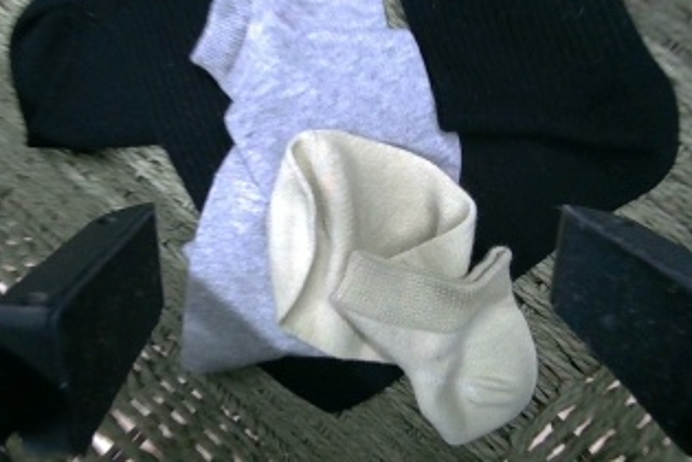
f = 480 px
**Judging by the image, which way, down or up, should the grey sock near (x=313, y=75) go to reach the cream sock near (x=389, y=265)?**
down

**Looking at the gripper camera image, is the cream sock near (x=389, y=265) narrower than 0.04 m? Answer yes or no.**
no

